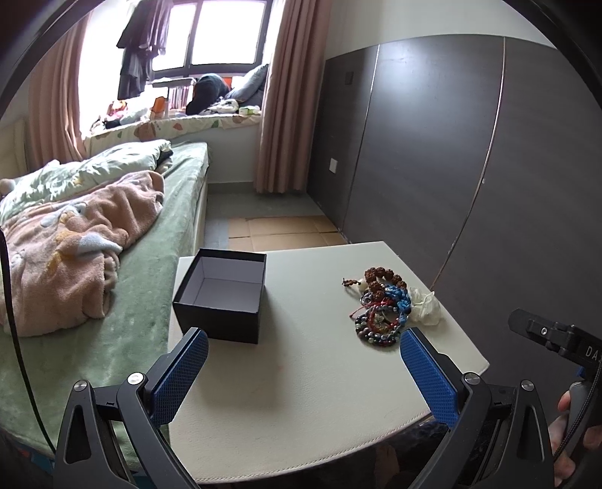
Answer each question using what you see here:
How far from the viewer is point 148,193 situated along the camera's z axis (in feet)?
1.60

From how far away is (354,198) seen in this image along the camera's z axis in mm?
1246

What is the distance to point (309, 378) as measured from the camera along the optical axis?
24.4cm

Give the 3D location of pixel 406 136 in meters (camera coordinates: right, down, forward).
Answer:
(0.430, -0.521, 0.791)

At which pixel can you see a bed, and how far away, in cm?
[151,301], 29.4 cm

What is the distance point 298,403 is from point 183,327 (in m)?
0.17

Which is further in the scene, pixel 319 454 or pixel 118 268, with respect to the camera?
pixel 118 268

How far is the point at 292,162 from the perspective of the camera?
167.0cm

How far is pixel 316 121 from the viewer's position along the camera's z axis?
1.58m

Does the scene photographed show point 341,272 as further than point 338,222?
No

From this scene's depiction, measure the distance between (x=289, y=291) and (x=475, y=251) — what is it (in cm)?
60.8

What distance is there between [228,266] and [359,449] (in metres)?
0.30

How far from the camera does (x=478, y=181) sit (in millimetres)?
529

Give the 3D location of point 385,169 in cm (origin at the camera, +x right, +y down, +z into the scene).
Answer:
(38.1, -42.5, 96.3)

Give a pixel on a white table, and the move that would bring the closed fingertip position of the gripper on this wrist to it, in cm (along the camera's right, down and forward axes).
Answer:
(301, 376), offset (-0.1, 9.8, 11.5)

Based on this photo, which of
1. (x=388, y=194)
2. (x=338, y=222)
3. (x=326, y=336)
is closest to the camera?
(x=326, y=336)

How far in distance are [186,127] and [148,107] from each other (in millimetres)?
898

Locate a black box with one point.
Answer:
[220,309]

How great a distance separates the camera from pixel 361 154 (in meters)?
1.11

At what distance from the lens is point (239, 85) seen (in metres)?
1.52
